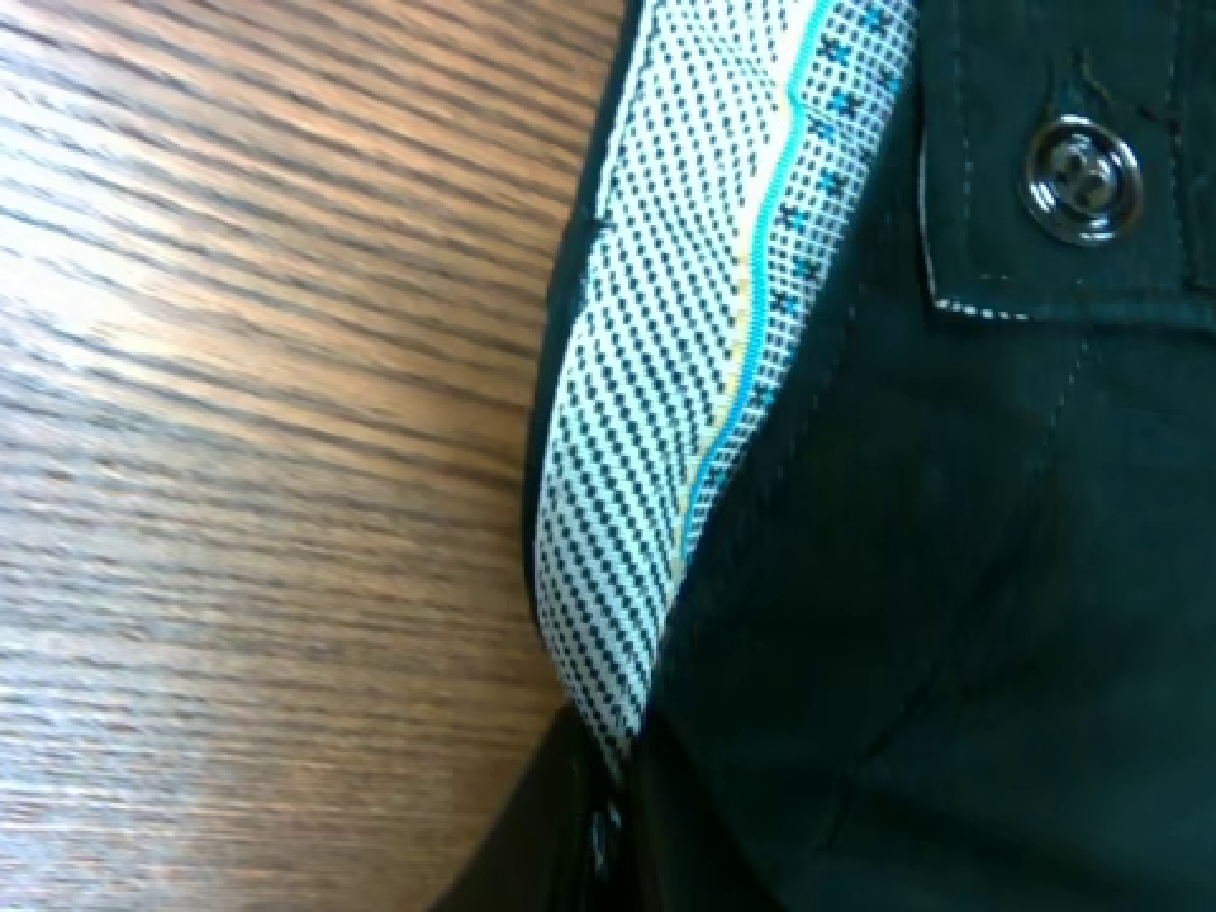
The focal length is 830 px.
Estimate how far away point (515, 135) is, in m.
0.091
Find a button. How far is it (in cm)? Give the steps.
Pixel: (1077, 173)
Endpoints: (1083, 117), (1083, 244)
Size in pixels = 244 - 117 = 127 px
Physical size ≈ 1.6 cm
Distance from the camera = focal length · physical size / size in pixels = 830 · 1.6 / 127 = 10.5 cm
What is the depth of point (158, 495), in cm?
8.7
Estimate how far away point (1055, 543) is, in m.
0.113
